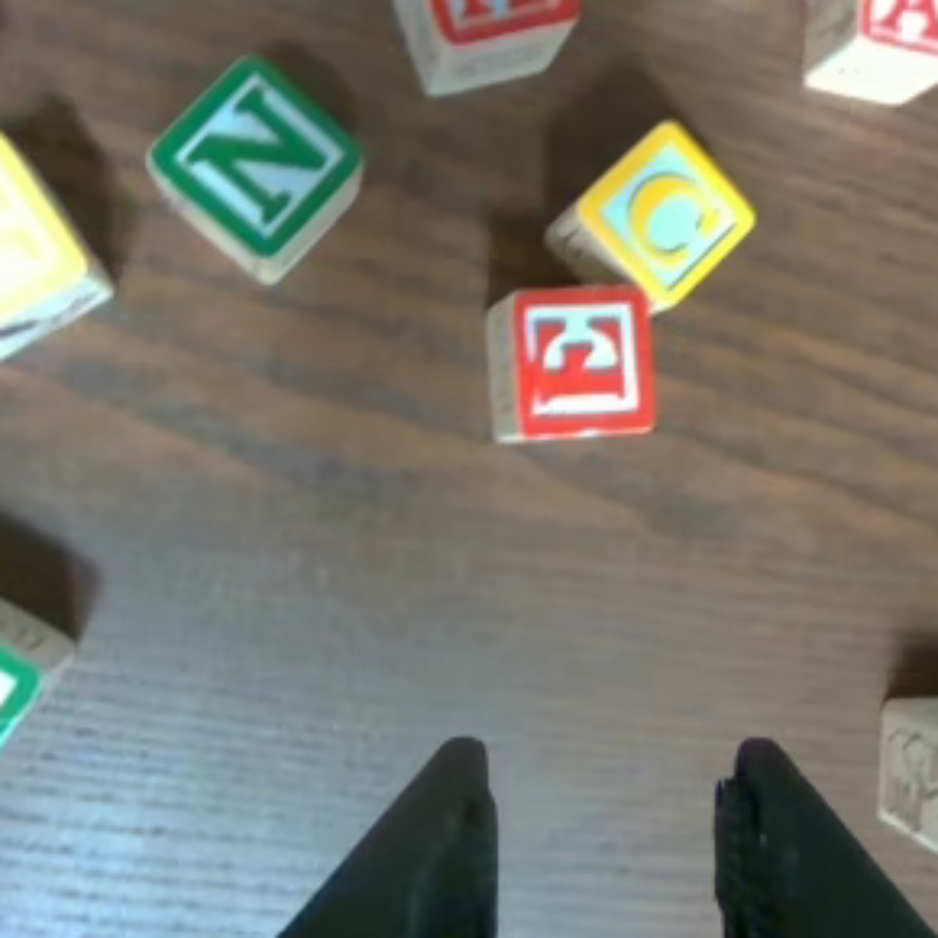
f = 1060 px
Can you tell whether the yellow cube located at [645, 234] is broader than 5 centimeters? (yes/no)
no
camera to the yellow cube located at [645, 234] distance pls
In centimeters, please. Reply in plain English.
The depth of the yellow cube located at [645, 234] is 22.0 centimeters.
